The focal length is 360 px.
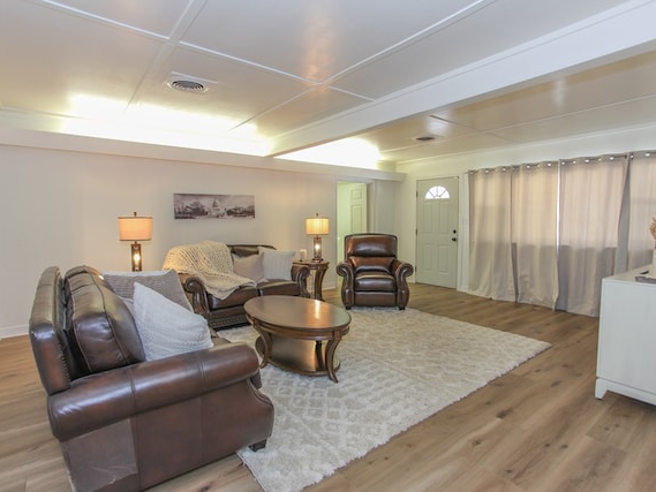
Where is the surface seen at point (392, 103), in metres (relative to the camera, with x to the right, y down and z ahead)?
(0.58, -1.29, 3.25)

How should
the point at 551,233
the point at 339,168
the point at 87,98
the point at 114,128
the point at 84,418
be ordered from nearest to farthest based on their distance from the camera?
the point at 84,418
the point at 87,98
the point at 114,128
the point at 551,233
the point at 339,168

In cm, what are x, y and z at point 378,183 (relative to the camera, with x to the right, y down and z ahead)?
(100, -122, 706)

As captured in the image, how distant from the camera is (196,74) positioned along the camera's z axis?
2.84m

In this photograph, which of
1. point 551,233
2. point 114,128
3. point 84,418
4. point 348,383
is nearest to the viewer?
point 84,418

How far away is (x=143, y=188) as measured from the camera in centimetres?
451

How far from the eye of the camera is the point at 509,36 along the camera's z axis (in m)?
2.21

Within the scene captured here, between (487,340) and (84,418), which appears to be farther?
(487,340)

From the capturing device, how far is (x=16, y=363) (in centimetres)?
316

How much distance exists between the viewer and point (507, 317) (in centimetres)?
464

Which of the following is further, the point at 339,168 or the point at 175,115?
the point at 339,168

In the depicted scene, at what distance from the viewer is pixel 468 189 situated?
6.15 m

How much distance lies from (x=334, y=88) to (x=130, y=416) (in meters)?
2.73

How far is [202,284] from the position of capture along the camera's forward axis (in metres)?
3.85

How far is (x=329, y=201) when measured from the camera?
630cm

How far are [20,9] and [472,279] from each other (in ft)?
20.1

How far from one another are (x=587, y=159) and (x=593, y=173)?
0.20 m

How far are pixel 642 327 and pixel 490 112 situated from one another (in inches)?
95.7

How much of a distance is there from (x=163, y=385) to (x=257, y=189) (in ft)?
13.6

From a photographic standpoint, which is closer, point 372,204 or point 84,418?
point 84,418

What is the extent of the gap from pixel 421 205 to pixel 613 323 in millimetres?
4663

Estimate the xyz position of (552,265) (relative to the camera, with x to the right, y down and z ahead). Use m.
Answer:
(3.18, 0.28, 5.08)

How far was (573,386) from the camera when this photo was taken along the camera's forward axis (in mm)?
2779
